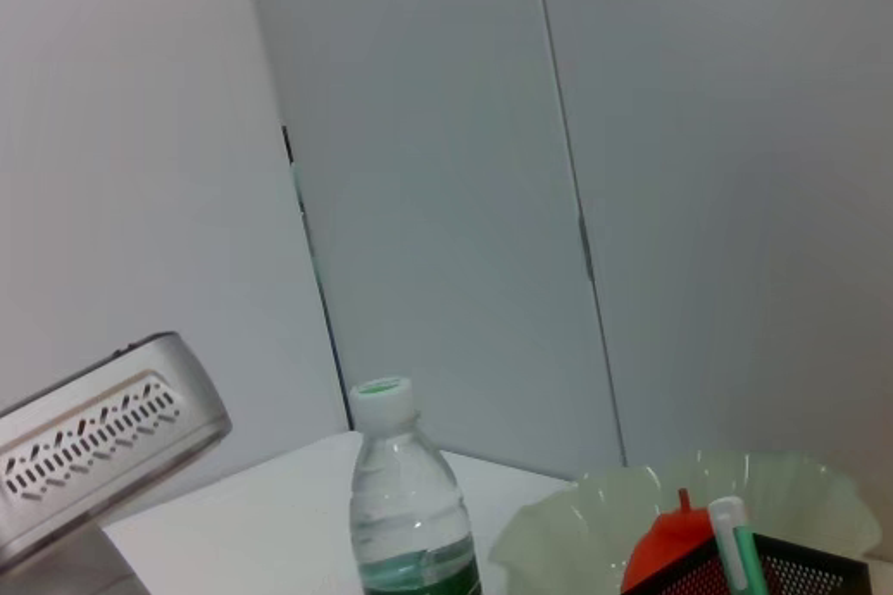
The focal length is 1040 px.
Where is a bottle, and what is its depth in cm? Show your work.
Position in the image: (407, 514)
Endpoints: (351, 539), (468, 517)
Size in the image = sqrt((468 - 351)**2 + (539 - 517)**2) = 119 px
Physical size ~ 5.9 cm
Depth = focal length * physical size / size in the image = 1040 * 5.9 / 119 = 51.6 cm
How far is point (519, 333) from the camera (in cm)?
83.3
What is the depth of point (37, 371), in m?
0.901
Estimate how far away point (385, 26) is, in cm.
86.1
